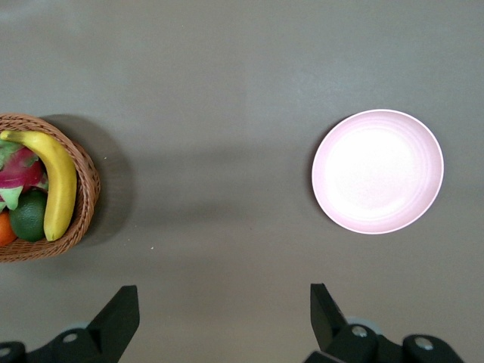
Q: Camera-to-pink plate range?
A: That's 47.0 cm.
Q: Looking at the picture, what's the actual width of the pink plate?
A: My estimate is 20.0 cm.
